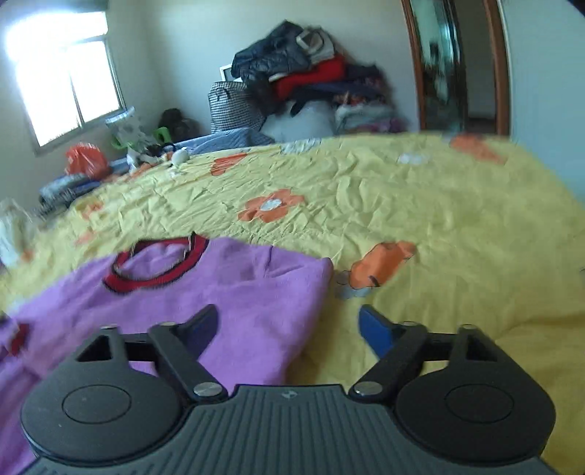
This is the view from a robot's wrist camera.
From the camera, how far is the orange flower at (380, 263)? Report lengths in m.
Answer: 0.25 m
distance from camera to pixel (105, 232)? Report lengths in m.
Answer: 0.48 m
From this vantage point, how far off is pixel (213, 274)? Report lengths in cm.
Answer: 28 cm
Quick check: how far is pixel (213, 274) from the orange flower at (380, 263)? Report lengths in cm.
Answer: 17 cm
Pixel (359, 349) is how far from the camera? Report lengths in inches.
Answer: 7 in
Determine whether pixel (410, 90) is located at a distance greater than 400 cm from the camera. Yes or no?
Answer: no
